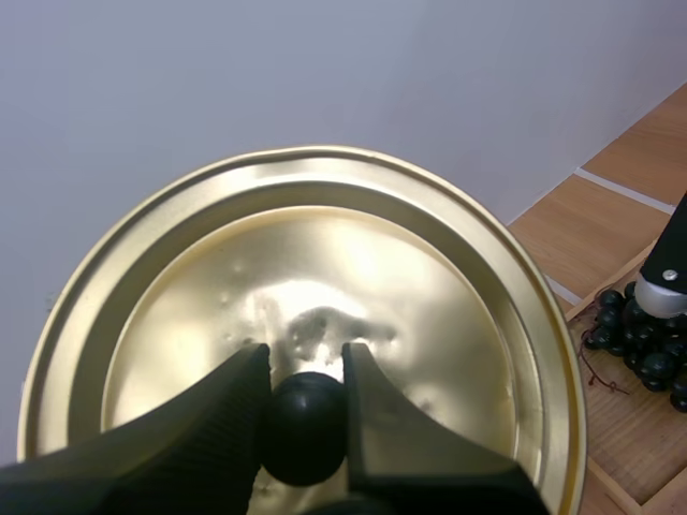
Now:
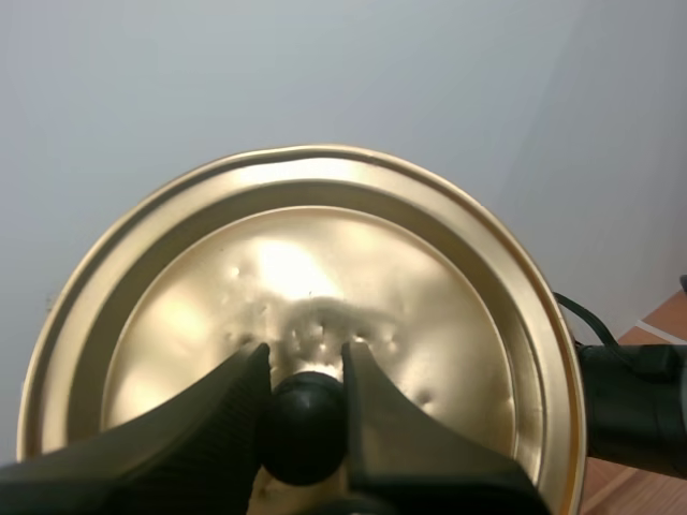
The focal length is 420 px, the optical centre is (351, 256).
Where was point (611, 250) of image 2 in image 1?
[565, 77]
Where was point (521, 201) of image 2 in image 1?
out of view
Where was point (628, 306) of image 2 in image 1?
[571, 150]
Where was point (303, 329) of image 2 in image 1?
moved
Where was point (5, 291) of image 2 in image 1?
out of view
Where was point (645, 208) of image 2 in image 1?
[612, 22]
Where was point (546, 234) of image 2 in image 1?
[498, 45]
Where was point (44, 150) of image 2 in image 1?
out of view
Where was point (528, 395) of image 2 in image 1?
moved
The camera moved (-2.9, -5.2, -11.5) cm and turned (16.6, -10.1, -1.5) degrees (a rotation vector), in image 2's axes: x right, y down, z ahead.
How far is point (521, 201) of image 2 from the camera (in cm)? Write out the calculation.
Same point in image 1: out of view, so can't triangulate
Estimated depth ≈ 48.9 cm
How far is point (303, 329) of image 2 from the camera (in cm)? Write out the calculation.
Same point in image 1: it moved, so can't triangulate
Estimated depth ≈ 13.9 cm
